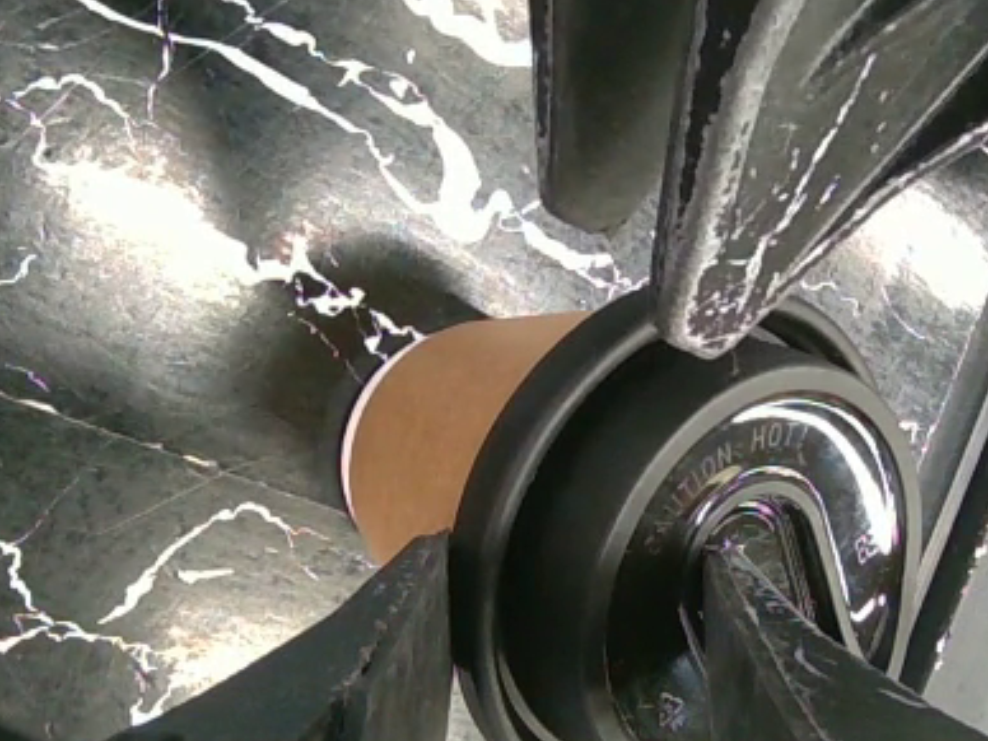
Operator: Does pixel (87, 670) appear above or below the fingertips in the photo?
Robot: Pixel (87, 670) appears below the fingertips in the photo.
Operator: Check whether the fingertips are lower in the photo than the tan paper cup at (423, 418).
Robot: Yes.
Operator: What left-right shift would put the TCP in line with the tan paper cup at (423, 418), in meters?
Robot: Compared with the fingertips, the tan paper cup at (423, 418) sits off to the side by 0.030 m left.
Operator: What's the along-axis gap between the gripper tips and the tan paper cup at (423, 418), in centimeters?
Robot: To be level with the tan paper cup at (423, 418), the gripper must still advance 3.6 cm.
